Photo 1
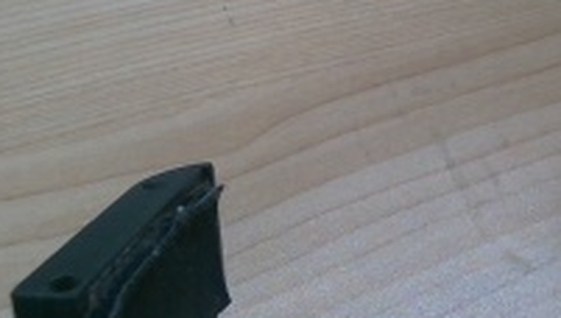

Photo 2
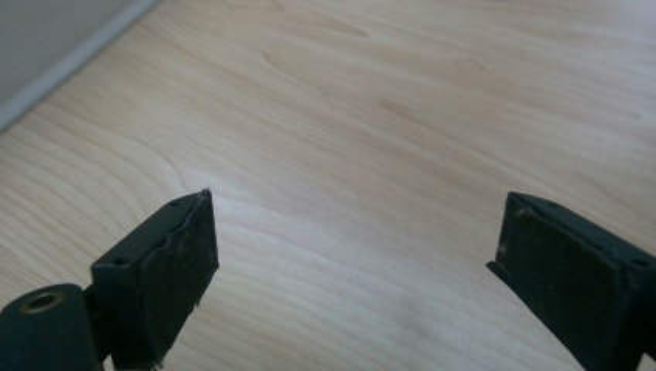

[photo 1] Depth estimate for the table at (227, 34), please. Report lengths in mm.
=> 181 millimetres
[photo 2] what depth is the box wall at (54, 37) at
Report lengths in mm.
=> 220 millimetres
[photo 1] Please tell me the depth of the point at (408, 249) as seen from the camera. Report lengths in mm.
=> 139 millimetres
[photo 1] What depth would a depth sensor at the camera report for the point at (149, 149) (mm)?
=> 162 millimetres
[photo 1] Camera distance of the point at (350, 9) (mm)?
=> 182 millimetres
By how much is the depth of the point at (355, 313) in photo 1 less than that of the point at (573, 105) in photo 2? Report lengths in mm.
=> 71 millimetres
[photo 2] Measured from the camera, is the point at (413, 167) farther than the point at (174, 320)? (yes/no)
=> yes
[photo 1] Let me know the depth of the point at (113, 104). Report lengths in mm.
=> 171 millimetres
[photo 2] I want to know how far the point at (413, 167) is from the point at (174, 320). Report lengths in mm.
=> 147 millimetres
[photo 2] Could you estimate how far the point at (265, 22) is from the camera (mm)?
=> 252 millimetres
